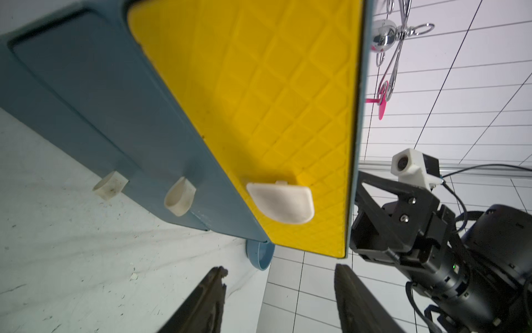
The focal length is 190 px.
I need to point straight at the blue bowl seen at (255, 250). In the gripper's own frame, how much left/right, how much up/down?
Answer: Left 39 mm, down 276 mm.
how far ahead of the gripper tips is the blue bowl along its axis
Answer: Around 248 mm.
